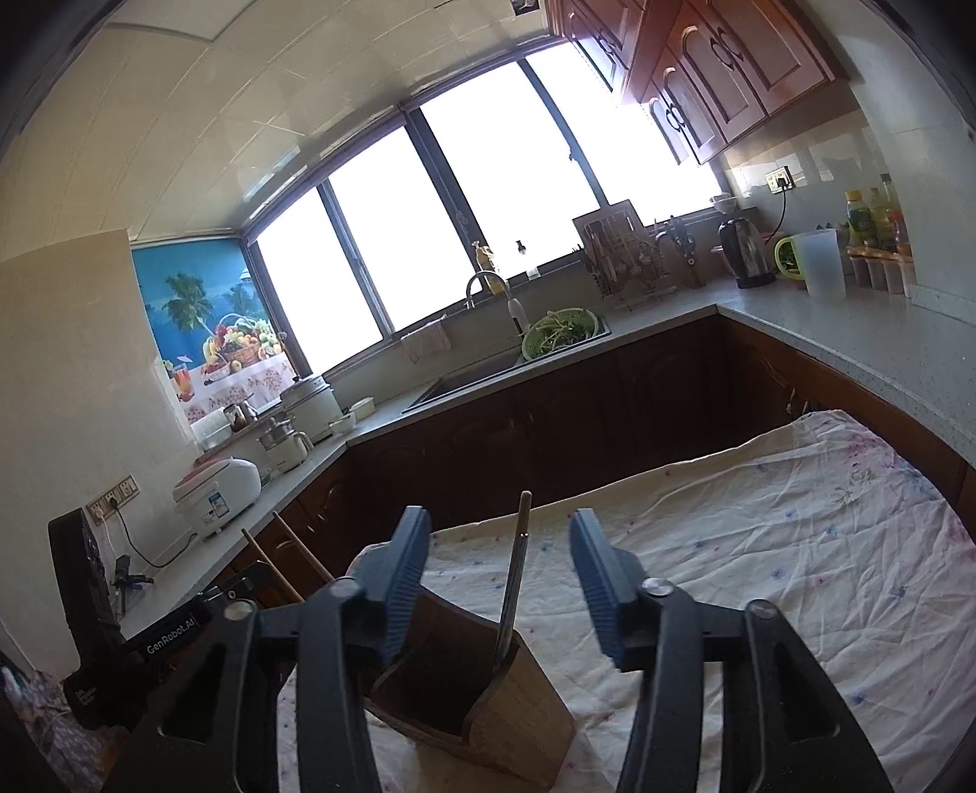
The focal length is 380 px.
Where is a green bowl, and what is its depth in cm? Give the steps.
Location: (540, 331)
Edges: (522, 342), (595, 317)
Apparent size = sqrt((595 - 522)^2 + (342 - 317)^2) = 77 px
Actual size: about 29.7 cm
Depth = focal length * actual size / apparent size = 380 * 29.7 / 77 = 146.6 cm
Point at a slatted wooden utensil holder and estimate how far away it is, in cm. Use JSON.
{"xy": [510, 722], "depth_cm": 15.5}
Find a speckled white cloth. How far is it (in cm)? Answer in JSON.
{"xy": [811, 518], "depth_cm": 26.9}
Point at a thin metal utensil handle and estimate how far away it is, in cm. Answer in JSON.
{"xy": [520, 546], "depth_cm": 15.9}
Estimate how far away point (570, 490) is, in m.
1.313
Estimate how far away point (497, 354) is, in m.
1.727
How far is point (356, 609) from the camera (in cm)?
7.3
